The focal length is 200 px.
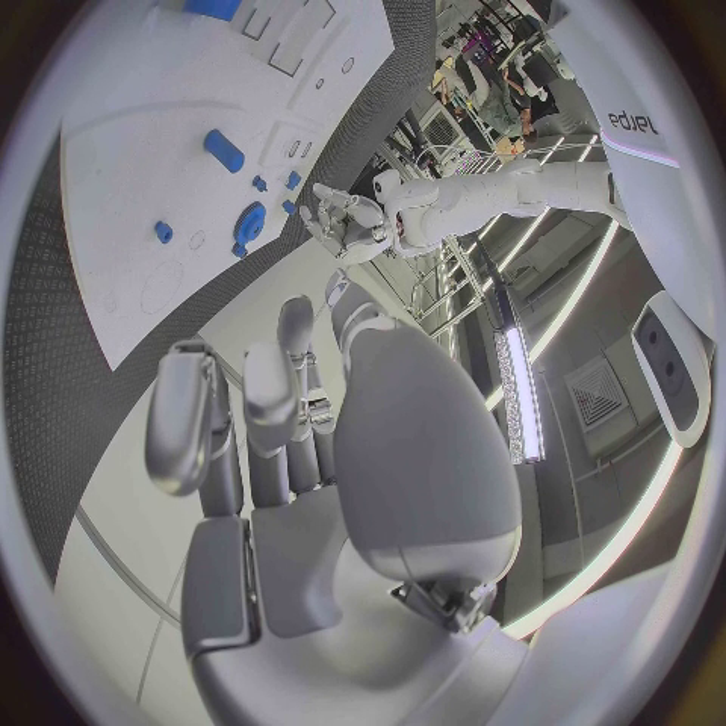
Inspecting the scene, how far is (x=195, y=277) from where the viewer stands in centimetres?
23.4

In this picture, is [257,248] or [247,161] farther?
[257,248]

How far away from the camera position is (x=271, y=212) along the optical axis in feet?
1.048

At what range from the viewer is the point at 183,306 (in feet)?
0.815

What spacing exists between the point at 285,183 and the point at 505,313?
0.715 metres

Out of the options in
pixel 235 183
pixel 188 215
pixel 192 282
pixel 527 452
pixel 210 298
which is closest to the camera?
pixel 188 215

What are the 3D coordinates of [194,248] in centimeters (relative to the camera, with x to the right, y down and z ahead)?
(-20.2, -11.6, 19.4)

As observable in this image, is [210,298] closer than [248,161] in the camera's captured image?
No

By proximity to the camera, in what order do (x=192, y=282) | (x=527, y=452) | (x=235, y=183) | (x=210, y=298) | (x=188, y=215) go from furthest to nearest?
1. (x=527, y=452)
2. (x=210, y=298)
3. (x=192, y=282)
4. (x=235, y=183)
5. (x=188, y=215)

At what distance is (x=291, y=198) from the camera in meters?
0.347

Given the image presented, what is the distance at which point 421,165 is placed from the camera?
2.097 feet

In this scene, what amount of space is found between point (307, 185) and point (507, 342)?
0.682 m

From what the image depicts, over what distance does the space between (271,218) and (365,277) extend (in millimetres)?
1030

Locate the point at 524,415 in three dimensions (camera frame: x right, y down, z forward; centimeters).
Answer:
(49.8, 12.2, 47.6)

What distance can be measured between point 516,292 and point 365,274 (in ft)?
9.210

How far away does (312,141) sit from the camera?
0.241m

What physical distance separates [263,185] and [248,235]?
0.241 ft

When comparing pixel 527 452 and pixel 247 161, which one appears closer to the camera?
pixel 247 161

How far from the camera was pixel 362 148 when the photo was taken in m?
0.449

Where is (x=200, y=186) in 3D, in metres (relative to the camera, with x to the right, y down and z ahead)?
(-0.158, -0.144, 0.142)

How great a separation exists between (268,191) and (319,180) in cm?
19.4

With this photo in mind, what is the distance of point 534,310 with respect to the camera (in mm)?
2223

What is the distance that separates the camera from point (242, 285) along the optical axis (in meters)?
0.433
